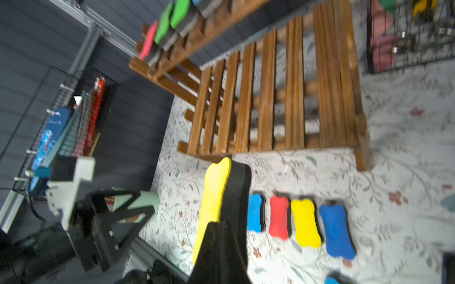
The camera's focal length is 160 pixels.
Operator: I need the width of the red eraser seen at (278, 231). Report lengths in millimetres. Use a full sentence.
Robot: Edge to edge, the red eraser seen at (278, 231) spans 32mm.
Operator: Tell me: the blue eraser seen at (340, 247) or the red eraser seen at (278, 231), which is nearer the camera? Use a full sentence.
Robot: From the camera's viewpoint, the closer of the blue eraser seen at (340, 247) and the red eraser seen at (278, 231) is the blue eraser.
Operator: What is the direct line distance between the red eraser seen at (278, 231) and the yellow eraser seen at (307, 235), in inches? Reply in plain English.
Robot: Straight-line distance, the red eraser seen at (278, 231) to the yellow eraser seen at (307, 235): 1.9in.
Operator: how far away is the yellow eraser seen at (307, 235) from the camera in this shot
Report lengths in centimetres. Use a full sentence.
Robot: The estimated depth of the yellow eraser seen at (307, 235) from the camera is 27.2cm.
